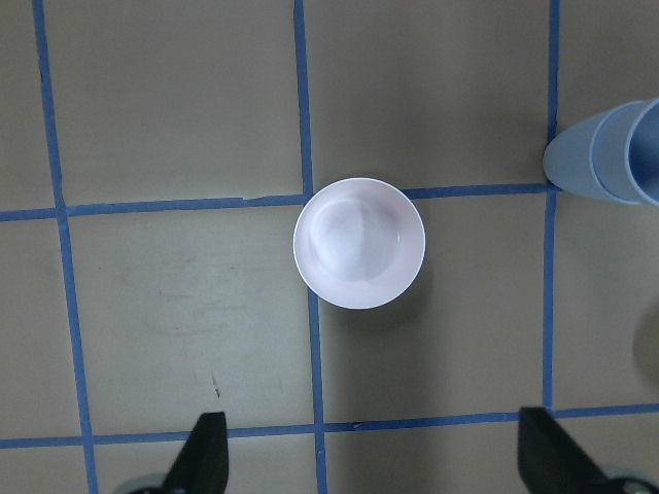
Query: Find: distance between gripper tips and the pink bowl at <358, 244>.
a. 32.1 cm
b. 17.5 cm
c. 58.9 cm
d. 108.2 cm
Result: a. 32.1 cm
